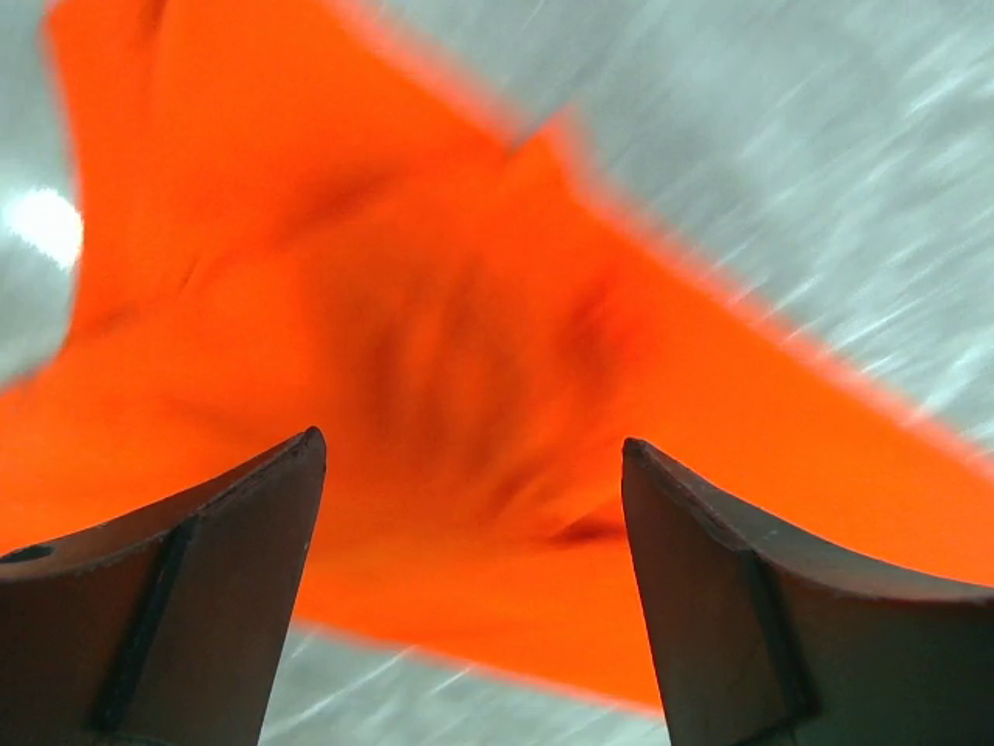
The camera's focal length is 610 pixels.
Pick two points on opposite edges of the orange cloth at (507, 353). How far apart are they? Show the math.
Actual span ≈ 22.8 cm
Opposite edges: (437, 652), (555, 156)
Span in pixels = √((555 - 437)² + (652 - 156)²) = 510 px
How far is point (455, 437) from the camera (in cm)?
24.7
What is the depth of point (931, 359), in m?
0.32
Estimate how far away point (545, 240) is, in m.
0.23
